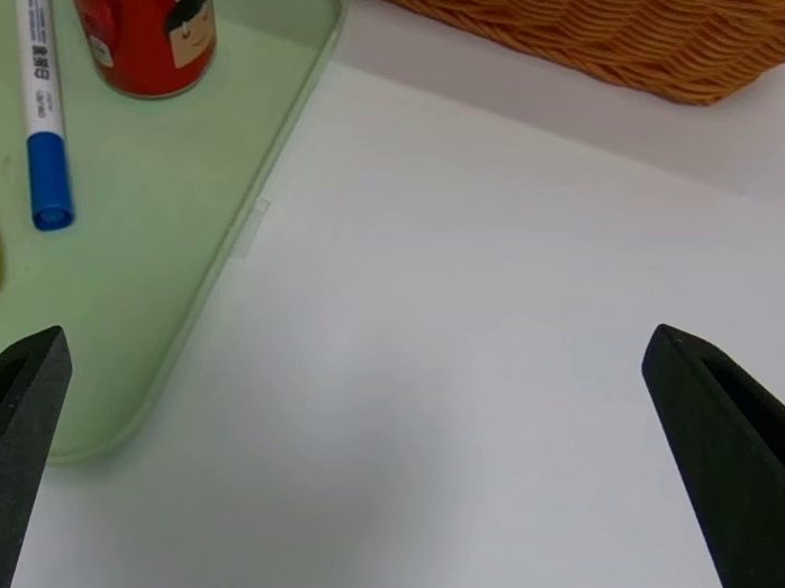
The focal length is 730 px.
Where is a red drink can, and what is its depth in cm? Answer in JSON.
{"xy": [147, 12], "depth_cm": 27.9}
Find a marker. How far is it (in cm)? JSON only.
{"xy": [53, 211], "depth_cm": 29.1}
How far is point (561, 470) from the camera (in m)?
0.270
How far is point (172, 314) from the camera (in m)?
0.286
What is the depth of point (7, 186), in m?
0.305
